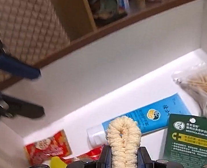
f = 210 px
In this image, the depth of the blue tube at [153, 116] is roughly 27.5 centimeters.
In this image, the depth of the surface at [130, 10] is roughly 98.4 centimeters.
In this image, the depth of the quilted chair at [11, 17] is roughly 73.1 centimeters.
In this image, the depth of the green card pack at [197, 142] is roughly 22.4 centimeters.
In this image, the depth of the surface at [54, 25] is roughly 85.8 centimeters.
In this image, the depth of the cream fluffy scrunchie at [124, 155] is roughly 13.0 centimeters.
